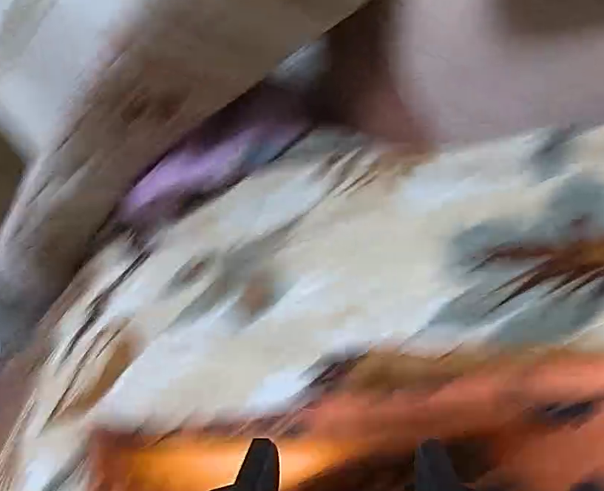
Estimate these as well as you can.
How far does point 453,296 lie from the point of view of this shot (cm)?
It's 24.7 cm away.
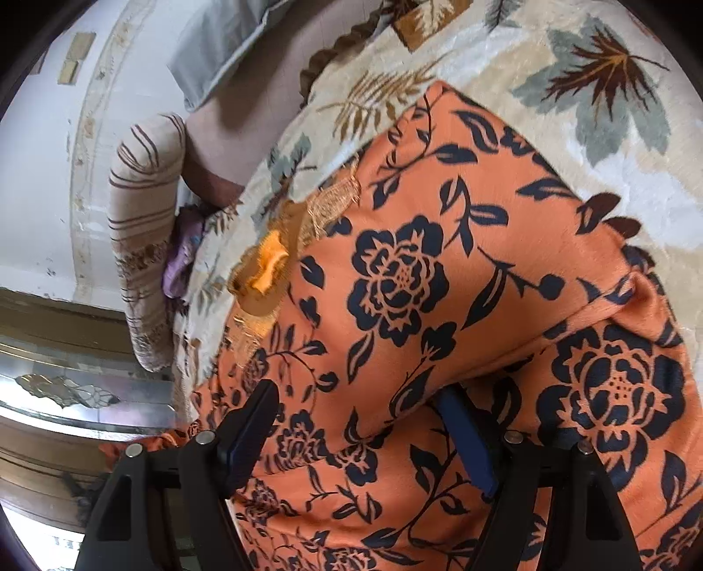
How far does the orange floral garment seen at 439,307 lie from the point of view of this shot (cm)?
It's 13.5 cm away.
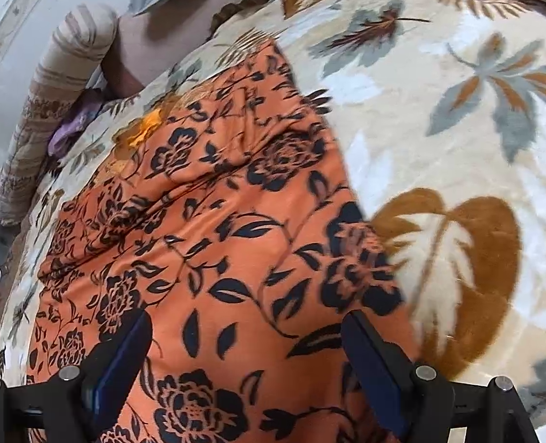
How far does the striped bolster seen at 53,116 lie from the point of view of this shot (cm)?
It's 55.5 cm away.
